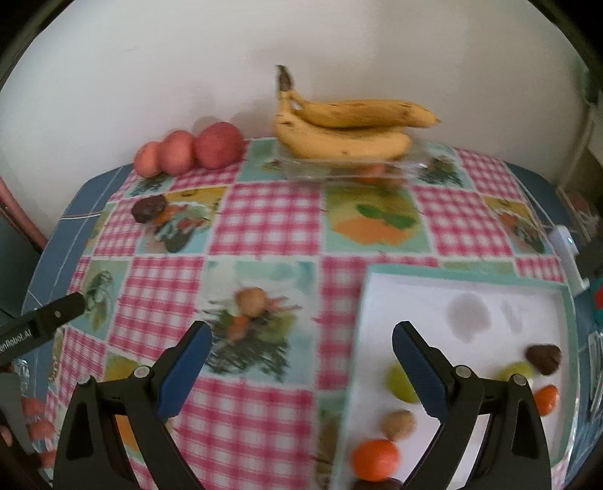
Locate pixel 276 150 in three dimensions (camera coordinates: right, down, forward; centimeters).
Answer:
(-2.7, -12.3, 24.2)

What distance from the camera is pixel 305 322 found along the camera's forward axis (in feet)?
0.652

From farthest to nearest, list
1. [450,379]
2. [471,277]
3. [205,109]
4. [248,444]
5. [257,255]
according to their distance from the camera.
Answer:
[205,109] > [257,255] > [471,277] > [248,444] > [450,379]

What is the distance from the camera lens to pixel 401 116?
221mm

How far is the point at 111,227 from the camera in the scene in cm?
29.3

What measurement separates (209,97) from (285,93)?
0.614ft

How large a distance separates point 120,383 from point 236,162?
35.3 cm

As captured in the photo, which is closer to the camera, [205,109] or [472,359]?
[472,359]

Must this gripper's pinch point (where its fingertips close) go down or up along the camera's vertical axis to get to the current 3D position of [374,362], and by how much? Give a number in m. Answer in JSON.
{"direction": "down", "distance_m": 0.048}

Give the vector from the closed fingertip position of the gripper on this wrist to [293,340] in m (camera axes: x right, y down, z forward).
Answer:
(-0.007, 0.033, 0.062)

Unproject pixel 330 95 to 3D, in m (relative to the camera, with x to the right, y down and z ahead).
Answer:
(0.049, -0.262, 0.303)

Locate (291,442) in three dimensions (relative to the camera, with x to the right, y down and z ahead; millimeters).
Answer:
(-7, 148, 144)

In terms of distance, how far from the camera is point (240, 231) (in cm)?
25.3

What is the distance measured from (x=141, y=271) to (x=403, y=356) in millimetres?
293

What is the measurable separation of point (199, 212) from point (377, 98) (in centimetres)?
32.6

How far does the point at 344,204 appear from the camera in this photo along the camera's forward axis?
0.859 feet

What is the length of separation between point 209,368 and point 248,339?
0.155 ft

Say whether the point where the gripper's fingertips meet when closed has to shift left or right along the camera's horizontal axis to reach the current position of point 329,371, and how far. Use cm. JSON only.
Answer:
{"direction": "right", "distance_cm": 2.3}

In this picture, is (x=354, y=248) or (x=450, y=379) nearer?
(x=450, y=379)

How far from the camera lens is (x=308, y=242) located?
0.235 meters

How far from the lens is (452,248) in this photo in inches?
8.36

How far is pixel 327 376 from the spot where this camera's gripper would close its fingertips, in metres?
0.077

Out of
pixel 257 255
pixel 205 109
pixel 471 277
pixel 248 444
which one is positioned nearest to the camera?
pixel 248 444

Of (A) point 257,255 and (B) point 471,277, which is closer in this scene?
(B) point 471,277

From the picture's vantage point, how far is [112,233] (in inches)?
11.21

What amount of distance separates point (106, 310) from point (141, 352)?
9.5 cm

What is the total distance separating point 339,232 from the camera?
23.8 cm
